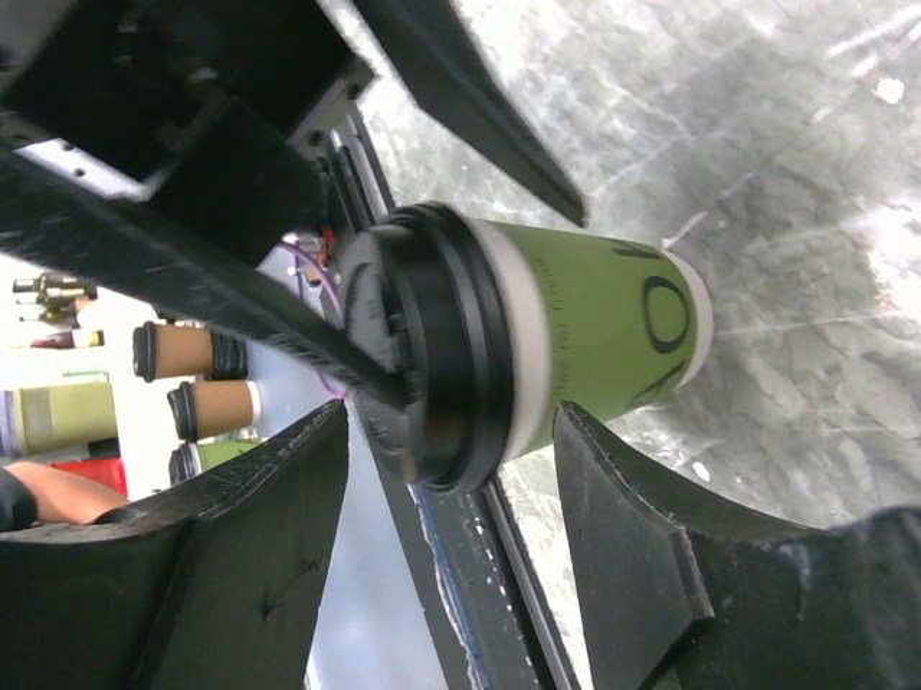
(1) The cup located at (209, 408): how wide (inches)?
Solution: 2.8 in.
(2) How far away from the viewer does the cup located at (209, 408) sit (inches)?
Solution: 29.4 in.
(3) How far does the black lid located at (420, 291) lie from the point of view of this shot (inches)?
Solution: 5.7 in.
